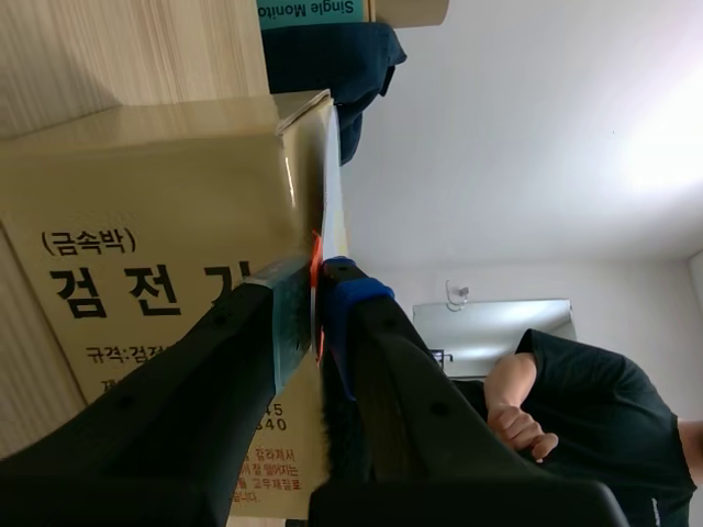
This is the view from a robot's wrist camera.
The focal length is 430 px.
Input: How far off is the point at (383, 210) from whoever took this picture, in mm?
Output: 1859mm.
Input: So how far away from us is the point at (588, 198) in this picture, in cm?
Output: 172cm.
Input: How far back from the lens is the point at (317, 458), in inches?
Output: 7in.
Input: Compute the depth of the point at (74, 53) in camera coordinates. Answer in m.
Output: 0.18m.
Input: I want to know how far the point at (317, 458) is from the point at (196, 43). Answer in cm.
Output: 27cm.
